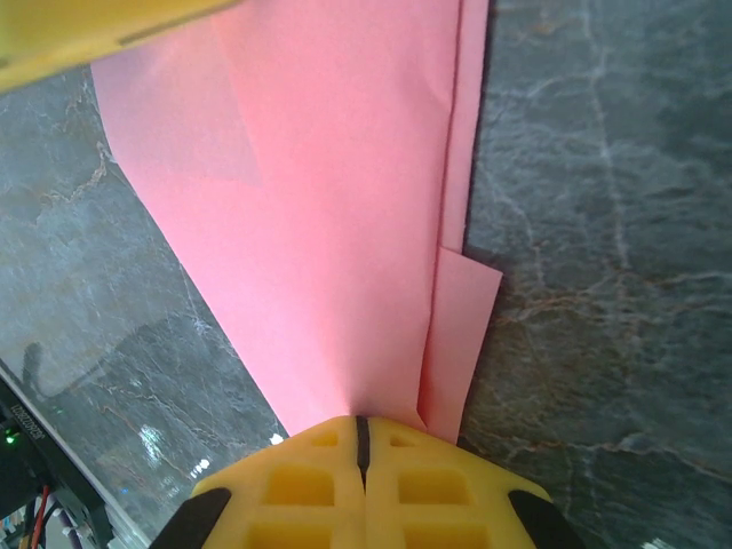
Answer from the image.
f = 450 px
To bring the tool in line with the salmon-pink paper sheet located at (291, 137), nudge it left.
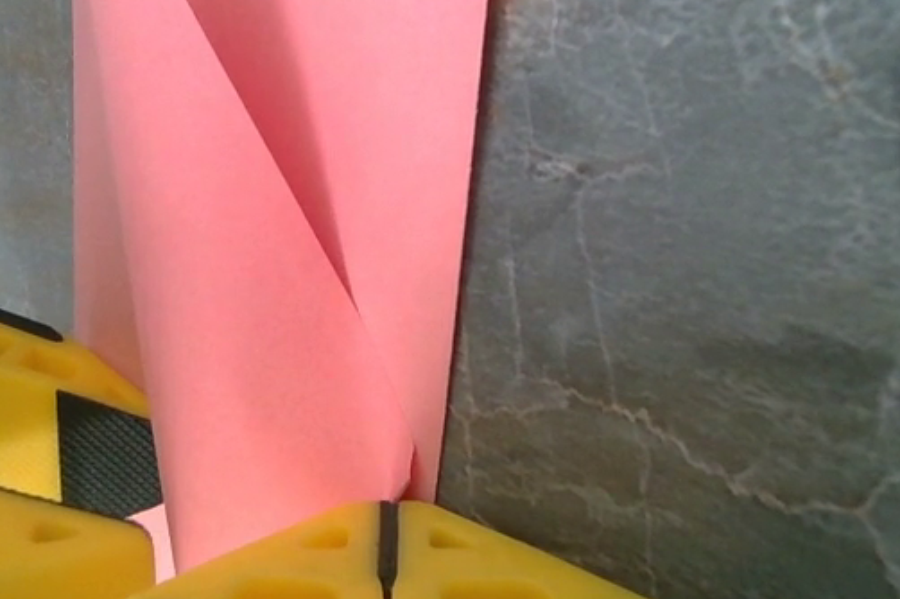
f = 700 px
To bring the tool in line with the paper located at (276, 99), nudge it left.
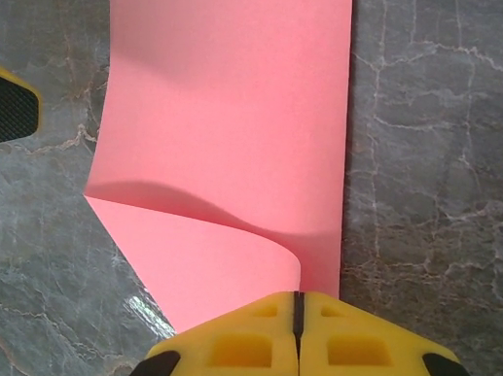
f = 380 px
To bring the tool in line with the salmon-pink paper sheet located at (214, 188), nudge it left.
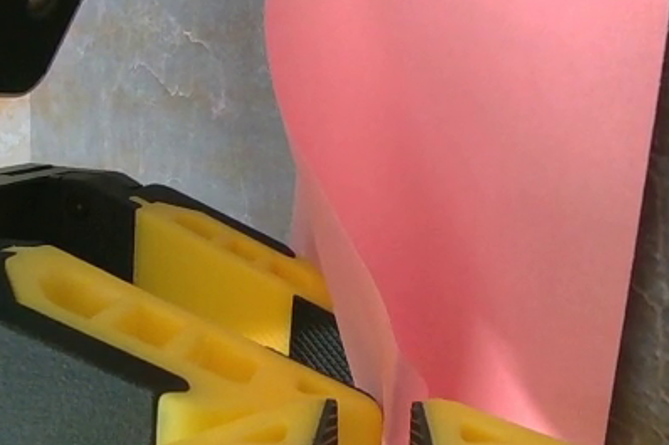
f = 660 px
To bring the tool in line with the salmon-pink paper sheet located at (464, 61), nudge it right.
